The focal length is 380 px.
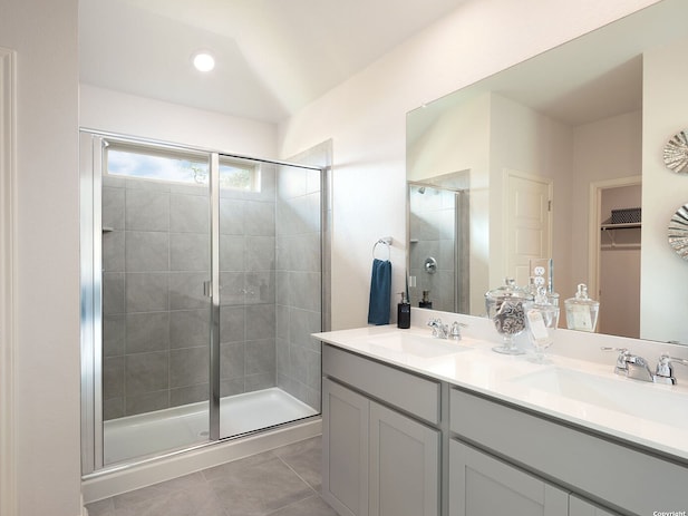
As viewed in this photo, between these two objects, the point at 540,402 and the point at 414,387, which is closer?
the point at 540,402

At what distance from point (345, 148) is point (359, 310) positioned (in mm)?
1150

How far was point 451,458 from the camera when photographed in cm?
125

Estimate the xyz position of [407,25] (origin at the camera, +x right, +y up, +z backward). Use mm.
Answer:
(357, 1305, -2151)

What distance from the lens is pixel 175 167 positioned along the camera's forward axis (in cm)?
285

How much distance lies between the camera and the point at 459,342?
181 centimetres

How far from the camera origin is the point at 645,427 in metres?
0.87

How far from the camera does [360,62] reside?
99.8 inches

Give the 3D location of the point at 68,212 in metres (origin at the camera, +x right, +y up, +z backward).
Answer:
(-1.25, 0.21, -1.76)

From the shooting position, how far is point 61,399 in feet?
5.78

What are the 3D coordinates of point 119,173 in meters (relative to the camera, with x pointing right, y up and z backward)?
(-1.51, 0.57, -2.61)

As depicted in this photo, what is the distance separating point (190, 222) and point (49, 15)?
1433 mm

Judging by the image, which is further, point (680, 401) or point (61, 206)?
point (61, 206)

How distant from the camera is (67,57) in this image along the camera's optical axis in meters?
1.74

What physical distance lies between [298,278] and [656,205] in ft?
7.91

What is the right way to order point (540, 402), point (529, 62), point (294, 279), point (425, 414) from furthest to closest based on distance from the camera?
point (294, 279), point (529, 62), point (425, 414), point (540, 402)

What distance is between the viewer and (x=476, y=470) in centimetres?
117

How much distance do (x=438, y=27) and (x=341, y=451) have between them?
86.5 inches

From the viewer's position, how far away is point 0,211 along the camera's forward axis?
1.62 metres

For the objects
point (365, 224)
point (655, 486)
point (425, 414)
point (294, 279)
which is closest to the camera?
point (655, 486)

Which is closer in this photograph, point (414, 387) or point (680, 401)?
point (680, 401)

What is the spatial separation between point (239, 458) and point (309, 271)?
1.39 metres

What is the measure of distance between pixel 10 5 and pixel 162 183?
4.42 feet
